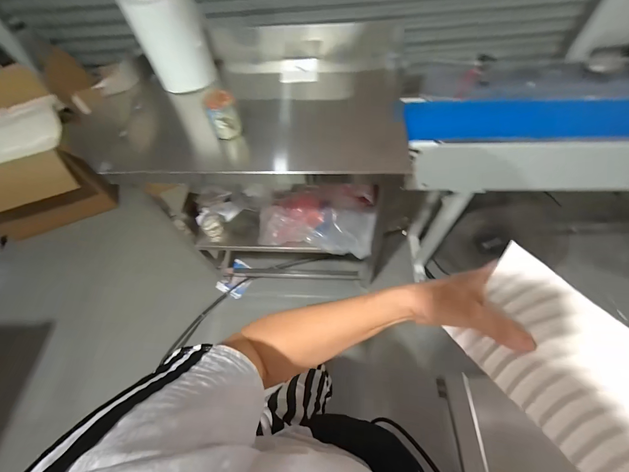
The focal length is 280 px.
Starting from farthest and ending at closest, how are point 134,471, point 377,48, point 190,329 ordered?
1. point 190,329
2. point 377,48
3. point 134,471

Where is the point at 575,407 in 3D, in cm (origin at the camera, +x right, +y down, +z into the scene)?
(22.2, 14.5, 23.8)

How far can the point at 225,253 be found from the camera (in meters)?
1.52

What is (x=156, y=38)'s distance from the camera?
2.642ft

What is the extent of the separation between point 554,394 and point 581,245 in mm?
1719

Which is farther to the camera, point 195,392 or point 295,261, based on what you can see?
point 295,261

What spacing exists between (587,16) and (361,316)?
103.76 inches

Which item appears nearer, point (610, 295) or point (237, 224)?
point (237, 224)

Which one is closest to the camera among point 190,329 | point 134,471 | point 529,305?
point 134,471

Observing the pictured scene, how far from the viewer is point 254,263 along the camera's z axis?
1.61m

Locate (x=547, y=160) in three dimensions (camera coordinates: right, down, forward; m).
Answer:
(0.665, -0.216, 0.803)

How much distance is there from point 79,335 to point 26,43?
1907 millimetres

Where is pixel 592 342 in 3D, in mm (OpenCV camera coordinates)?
(235, 90, 237)

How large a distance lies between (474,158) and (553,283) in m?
0.68

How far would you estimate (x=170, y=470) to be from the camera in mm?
127

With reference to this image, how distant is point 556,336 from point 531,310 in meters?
0.03

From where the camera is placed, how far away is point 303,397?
0.60 m

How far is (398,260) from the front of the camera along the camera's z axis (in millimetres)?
1620

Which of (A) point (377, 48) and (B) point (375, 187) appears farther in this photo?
(B) point (375, 187)

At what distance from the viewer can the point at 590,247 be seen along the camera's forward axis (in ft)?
4.79

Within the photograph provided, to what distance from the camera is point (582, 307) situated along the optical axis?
0.24 meters

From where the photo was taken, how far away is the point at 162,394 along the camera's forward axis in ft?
0.56

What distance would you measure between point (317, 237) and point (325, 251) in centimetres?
6.6
